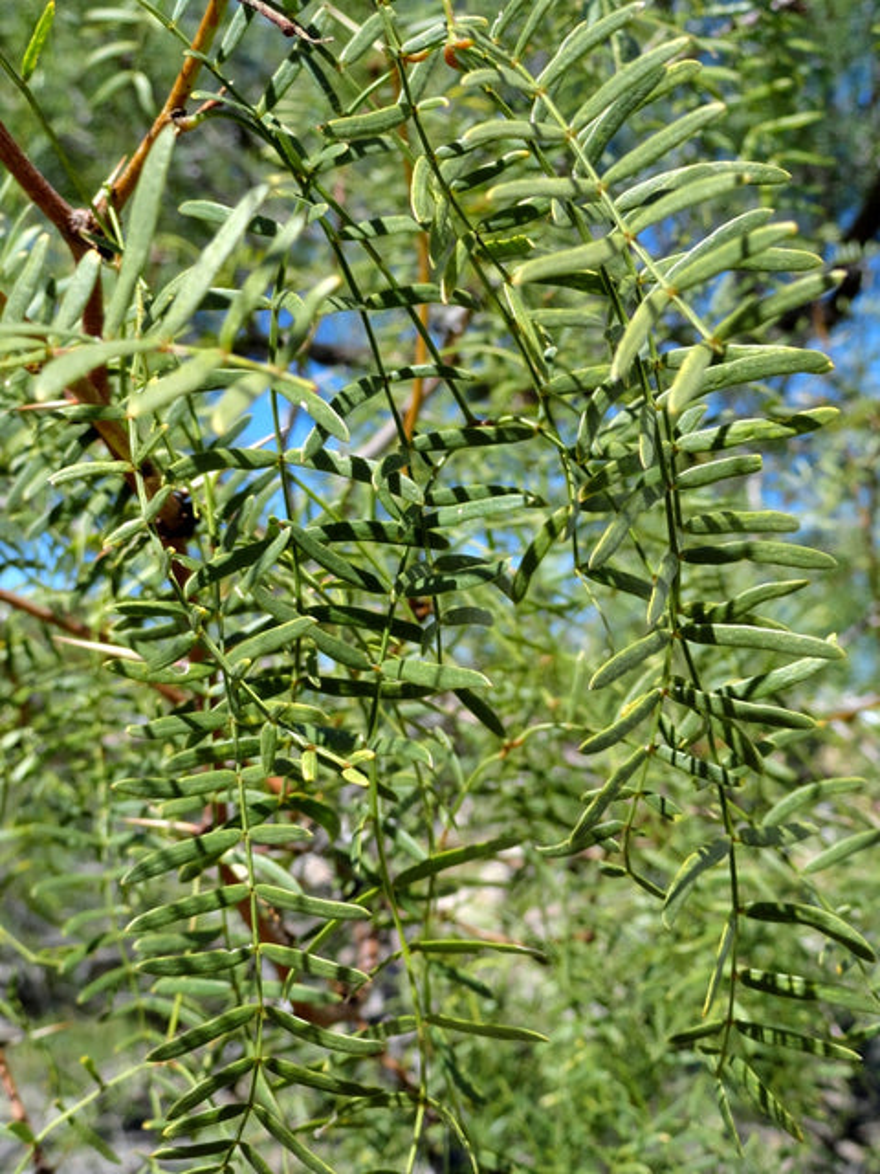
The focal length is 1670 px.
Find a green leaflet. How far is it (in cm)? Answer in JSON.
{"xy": [140, 230], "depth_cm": 20.1}
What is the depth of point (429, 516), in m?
0.253
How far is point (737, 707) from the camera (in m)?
0.235
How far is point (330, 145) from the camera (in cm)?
25.5
